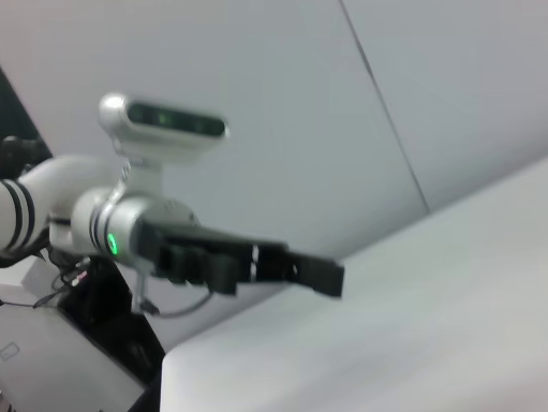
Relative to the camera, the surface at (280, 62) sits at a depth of 81 centimeters.
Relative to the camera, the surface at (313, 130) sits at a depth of 84 centimeters.
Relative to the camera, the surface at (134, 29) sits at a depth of 77 centimeters.
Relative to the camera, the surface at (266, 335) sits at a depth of 74 centimeters.
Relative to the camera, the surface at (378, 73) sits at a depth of 84 centimeters.
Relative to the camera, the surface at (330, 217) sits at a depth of 88 centimeters.
